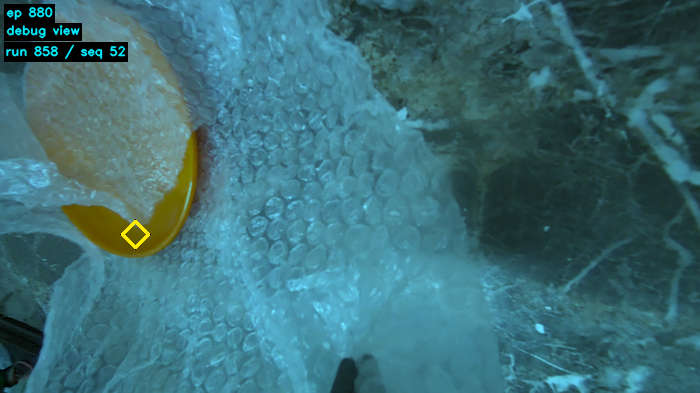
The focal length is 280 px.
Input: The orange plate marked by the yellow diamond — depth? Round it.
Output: Approx. 8 inches.
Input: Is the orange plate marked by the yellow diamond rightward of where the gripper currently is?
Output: No.
